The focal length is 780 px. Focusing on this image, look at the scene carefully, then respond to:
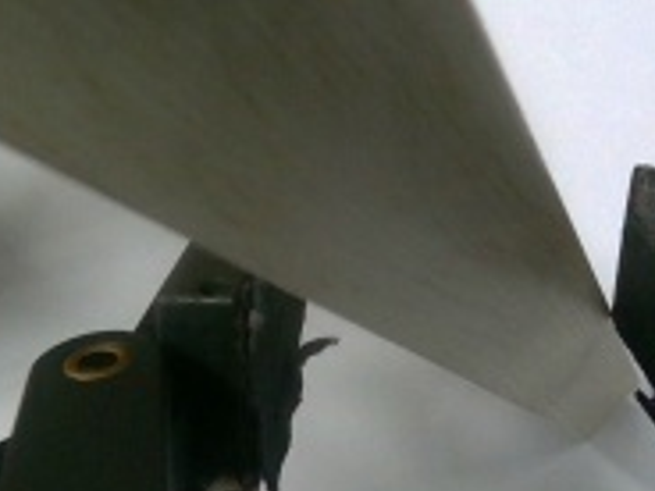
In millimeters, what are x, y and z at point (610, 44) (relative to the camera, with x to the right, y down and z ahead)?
(90, -64, 237)

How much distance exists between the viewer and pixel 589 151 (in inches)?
8.43

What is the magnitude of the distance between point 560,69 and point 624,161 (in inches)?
1.59

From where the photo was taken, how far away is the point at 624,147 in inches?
8.39

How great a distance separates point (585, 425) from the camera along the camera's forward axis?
0.541 feet

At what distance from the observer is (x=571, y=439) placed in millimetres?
169

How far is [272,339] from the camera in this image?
8.0 cm

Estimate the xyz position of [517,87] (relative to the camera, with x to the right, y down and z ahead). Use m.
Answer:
(0.058, -0.048, 0.231)

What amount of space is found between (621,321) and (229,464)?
5.2 centimetres

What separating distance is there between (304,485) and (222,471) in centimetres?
9.7

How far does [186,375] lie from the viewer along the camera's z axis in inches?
2.96

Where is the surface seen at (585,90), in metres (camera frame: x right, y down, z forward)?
(0.078, -0.047, 0.227)

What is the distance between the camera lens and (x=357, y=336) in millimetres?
190

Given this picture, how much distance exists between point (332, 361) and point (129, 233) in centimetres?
7.0

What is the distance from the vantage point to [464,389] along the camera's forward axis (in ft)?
0.586

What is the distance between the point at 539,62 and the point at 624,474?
12.9 cm

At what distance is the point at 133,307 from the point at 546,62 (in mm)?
142

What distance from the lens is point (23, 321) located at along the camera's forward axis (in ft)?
0.667
